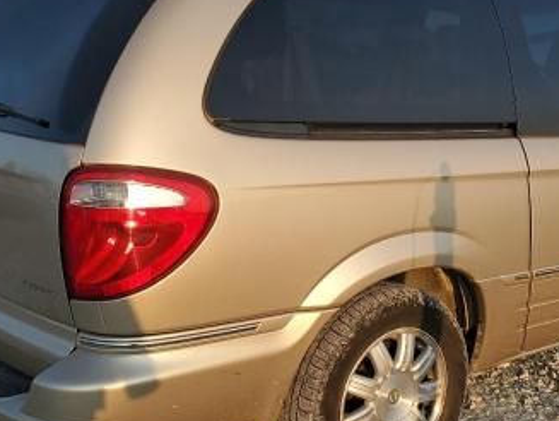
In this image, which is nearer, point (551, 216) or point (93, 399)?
point (93, 399)

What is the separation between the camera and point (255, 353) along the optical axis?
88.7 inches

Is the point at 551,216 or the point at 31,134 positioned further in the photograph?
the point at 551,216

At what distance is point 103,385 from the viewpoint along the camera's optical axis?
210 cm

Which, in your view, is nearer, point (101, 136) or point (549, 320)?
point (101, 136)

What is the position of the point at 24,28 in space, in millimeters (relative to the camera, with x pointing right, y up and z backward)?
(-794, 570, -2625)

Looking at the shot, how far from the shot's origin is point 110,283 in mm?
2076

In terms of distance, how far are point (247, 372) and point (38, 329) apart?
0.59 m

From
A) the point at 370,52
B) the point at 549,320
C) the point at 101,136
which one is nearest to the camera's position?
the point at 101,136

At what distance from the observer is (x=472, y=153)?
2627 millimetres

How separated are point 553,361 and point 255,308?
2.08m

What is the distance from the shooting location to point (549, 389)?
342cm

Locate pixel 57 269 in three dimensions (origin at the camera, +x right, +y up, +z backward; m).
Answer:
(-0.58, -0.16, -2.15)

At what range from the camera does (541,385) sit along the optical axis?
11.3 feet

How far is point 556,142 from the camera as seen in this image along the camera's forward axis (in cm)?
288

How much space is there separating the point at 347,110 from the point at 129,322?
903 millimetres

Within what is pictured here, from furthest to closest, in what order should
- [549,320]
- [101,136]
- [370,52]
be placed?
[549,320] → [370,52] → [101,136]

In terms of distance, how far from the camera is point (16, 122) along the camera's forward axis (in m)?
2.34

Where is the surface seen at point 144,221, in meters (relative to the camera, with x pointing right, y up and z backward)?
(-0.34, -0.03, -2.05)

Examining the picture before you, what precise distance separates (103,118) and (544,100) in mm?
1653

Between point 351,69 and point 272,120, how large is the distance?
35 centimetres

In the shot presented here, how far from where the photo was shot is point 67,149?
212 cm

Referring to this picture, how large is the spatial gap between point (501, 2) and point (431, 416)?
1.52 meters
